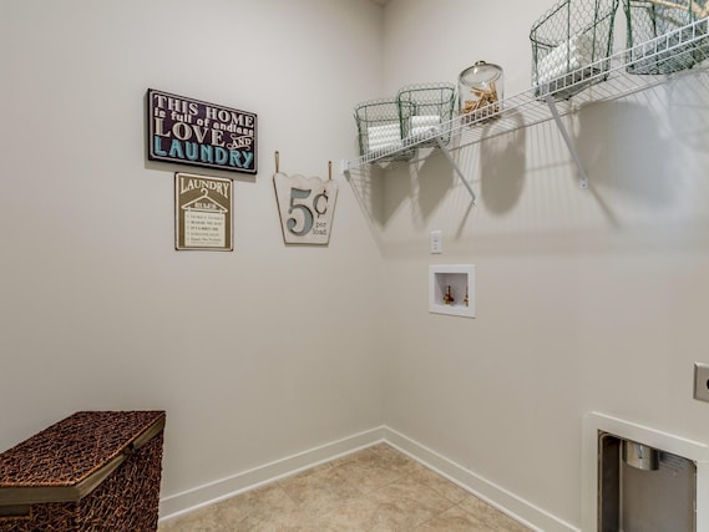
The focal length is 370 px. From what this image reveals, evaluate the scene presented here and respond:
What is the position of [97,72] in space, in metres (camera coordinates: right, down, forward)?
(-1.01, -0.76, 1.46)

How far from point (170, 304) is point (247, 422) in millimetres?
698

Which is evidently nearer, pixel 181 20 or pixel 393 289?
pixel 181 20

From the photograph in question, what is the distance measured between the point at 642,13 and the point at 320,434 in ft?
7.26

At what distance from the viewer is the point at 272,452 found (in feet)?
6.25

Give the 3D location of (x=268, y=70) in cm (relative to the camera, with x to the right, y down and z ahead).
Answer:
(-44, -99, 189)

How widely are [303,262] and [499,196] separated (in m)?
1.02

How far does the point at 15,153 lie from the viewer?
1.32 metres

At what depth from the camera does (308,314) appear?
2031 mm

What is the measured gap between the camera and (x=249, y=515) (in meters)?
1.63

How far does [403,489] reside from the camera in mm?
1821

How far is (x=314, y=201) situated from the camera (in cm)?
203

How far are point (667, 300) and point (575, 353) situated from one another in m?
0.36

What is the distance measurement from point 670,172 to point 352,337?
1601 millimetres

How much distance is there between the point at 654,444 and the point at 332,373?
55.9 inches

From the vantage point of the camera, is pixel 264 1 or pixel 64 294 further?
pixel 264 1

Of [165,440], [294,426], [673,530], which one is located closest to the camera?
[673,530]

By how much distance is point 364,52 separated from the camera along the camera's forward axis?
2254 mm

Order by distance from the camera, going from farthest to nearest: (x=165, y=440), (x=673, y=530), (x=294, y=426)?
(x=294, y=426) > (x=165, y=440) > (x=673, y=530)

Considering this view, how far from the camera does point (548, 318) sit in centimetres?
151

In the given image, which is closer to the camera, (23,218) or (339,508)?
(23,218)

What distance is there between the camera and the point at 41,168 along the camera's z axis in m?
1.36

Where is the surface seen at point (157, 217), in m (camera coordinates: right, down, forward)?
(-0.85, -0.21, 1.59)
